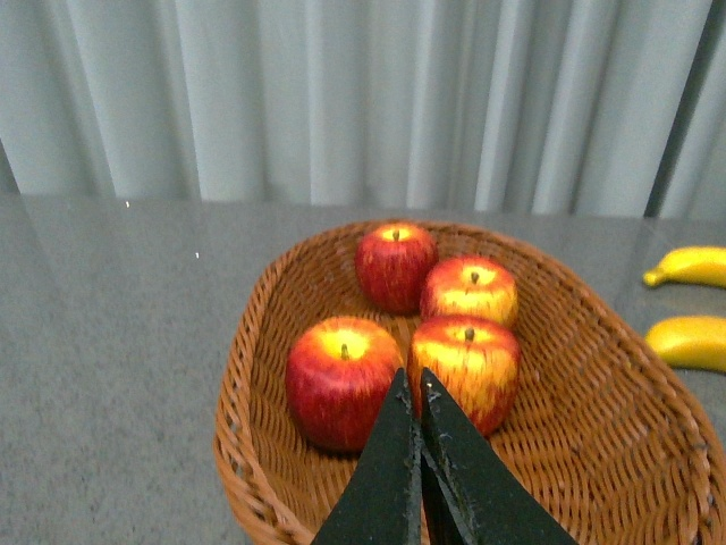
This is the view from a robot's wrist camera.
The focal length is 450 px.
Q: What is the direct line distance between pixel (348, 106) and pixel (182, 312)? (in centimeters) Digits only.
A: 36.1
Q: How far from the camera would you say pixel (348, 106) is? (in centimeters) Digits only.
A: 60.9
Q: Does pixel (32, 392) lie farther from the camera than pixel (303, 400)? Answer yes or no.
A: Yes
